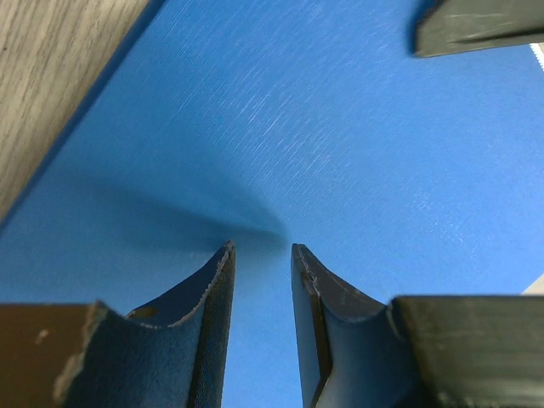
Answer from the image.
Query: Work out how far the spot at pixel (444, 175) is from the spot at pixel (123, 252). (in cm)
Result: About 16.0 cm
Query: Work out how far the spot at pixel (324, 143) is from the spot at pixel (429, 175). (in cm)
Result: About 6.1 cm
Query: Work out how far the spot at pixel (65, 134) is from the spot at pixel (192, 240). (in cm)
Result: About 6.9 cm
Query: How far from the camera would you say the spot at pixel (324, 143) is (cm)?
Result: About 14.8 cm
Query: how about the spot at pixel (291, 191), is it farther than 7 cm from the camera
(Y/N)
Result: Y
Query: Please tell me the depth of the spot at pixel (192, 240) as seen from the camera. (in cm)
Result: About 15.1 cm
